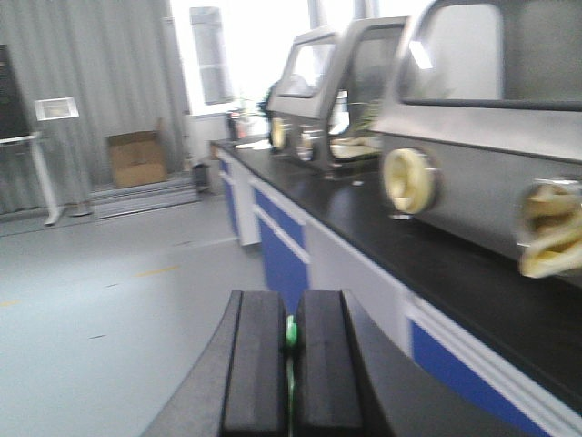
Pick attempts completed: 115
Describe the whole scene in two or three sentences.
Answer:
A dark gripper reaches into the bottom of the view, with something green between its jaws. On the right, a long black counter with blue and white panels below it holds grey, window-like frames and pale yellow objects. A pale floor stretches away to the left towards a grey corrugated wall, with a brown box near the back.
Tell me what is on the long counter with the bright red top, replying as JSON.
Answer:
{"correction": "the long counter's top is black, not bright red", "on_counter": ["grey window-like frames", "pale yellow objects"]}
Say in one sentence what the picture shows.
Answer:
The picture shows a gripper in a bright indoor space beside a long black-topped counter lined with grey frames and pale yellow items.
Give me the depth of pixel (376, 369). Answer in millimetres. Digits only.
Answer:
84
How much distance separates the camera from the point at (291, 333)? Answer in millimetres. Digits only.
Answer:
102
How much farther off is pixel (194, 268) than pixel (457, 398)? Answer in millimetres. Digits only.
Answer:
2769
How far is the point at (291, 333) from pixel (331, 403)? Answer in millimetres. Digits only.
Answer:
24
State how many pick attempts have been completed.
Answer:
115 pick attempts
